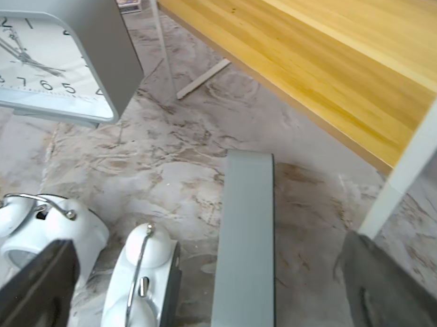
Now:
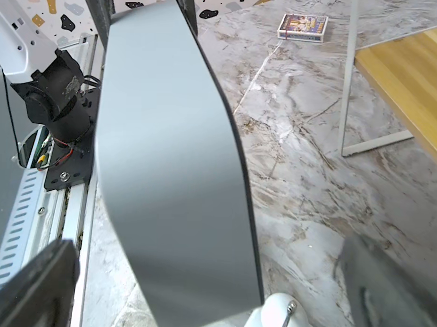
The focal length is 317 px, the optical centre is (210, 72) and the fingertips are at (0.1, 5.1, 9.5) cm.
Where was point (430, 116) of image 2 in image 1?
[220, 29]
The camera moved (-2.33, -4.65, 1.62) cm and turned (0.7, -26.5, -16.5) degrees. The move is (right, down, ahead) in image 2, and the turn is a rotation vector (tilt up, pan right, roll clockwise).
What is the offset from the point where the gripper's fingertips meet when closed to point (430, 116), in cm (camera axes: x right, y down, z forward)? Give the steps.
Match in image 1: (220, 29)
Lens distortion: small, but non-square pixels can throw off triangulation
Depth ≈ 26.0 cm
Right of the camera ≈ 18.1 cm
Down from the camera ≈ 3.4 cm
From the fingertips = (right, down, depth) − fingertips = (18.1, 3.4, 26.0) − (0.1, 5.1, 9.5) = (18.0, -1.7, 16.5) cm
Is that point where the fingertips would close? no
